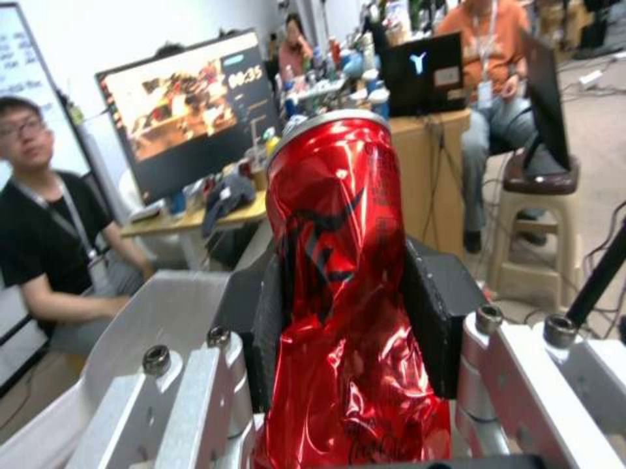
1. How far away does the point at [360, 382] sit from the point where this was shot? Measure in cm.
10.0 centimetres
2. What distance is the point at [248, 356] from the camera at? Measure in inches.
3.2 inches
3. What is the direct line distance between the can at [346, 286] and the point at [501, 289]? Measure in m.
1.668 metres
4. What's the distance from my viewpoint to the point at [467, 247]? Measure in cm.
166.7 centimetres
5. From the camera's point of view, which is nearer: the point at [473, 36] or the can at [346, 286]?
the can at [346, 286]
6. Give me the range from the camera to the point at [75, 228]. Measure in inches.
51.8 inches
